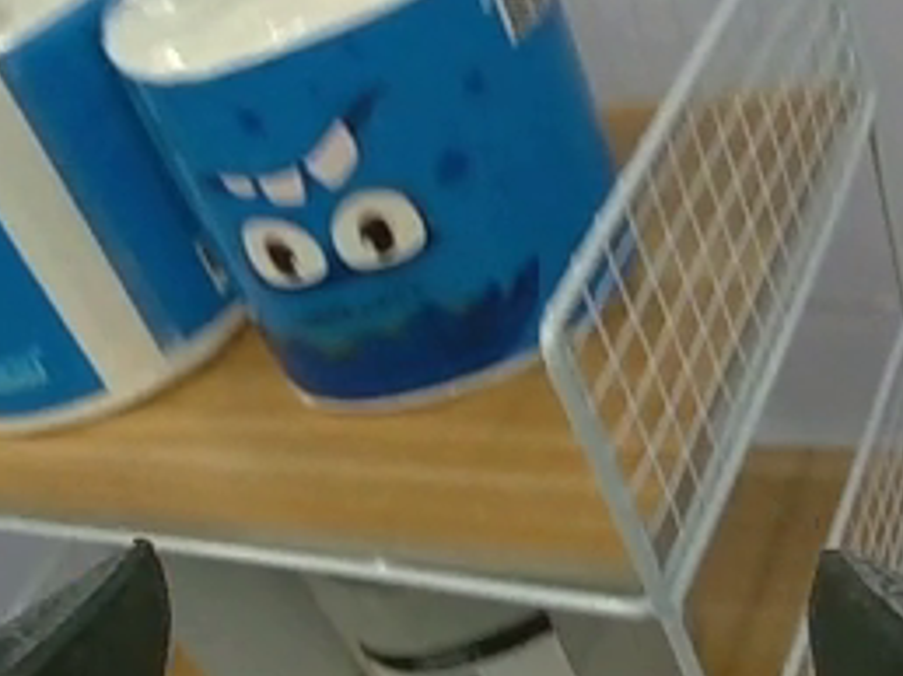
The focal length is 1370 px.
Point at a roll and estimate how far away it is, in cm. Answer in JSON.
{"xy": [351, 64], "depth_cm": 29.3}
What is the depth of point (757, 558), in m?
0.484
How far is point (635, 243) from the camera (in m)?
0.366
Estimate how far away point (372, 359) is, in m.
0.342
